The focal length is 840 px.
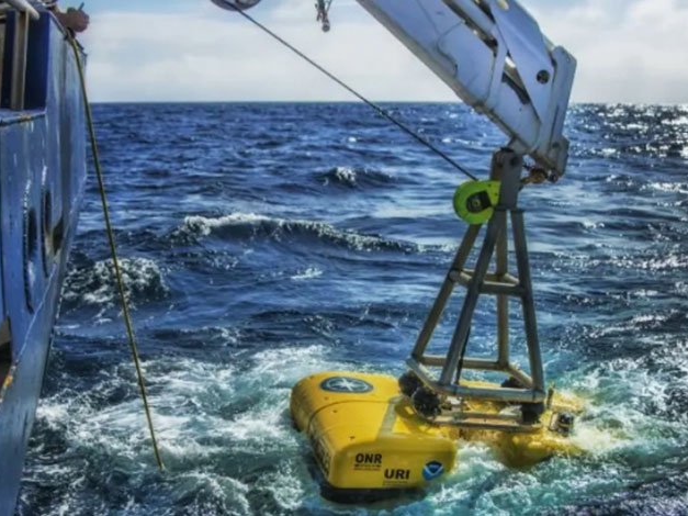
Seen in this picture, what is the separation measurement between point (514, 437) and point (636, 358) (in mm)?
4336

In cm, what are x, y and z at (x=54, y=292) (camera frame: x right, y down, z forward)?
(-327, 39, 938)

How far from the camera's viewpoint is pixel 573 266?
1717 centimetres

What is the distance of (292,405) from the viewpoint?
819 centimetres

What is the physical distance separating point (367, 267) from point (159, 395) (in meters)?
7.87

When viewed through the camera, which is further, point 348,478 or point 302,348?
point 302,348

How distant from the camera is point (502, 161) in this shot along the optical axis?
23.1ft

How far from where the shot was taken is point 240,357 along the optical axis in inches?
436

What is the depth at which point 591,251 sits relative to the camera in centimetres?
1867

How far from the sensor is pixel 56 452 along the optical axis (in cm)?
801

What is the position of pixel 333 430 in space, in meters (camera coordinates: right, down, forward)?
(-0.09, 1.44, 6.96)

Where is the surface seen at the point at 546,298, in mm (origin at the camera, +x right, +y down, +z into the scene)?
(3500, 691, 14463)

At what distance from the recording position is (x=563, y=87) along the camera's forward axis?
6916mm

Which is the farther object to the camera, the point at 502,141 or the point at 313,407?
the point at 502,141

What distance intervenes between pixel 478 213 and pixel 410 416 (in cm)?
187

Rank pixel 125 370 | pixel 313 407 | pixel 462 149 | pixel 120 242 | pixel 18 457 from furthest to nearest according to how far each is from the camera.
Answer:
pixel 462 149
pixel 120 242
pixel 125 370
pixel 313 407
pixel 18 457

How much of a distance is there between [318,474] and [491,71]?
12.0ft

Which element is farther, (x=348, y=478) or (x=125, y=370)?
(x=125, y=370)

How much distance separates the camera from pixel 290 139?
5857 cm

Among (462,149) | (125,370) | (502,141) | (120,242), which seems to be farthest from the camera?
(502,141)

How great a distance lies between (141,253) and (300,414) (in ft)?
33.6

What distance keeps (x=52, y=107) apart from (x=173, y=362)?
12.9 feet

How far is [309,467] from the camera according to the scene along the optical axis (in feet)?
24.6
